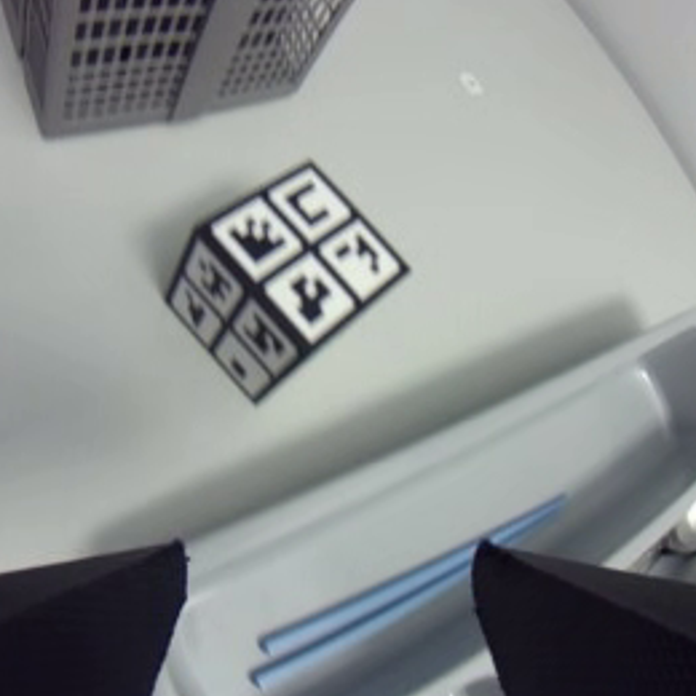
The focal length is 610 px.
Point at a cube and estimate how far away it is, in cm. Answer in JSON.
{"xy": [293, 266], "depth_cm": 20.5}
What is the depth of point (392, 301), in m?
0.29
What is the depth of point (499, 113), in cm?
39.0
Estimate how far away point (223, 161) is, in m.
0.28
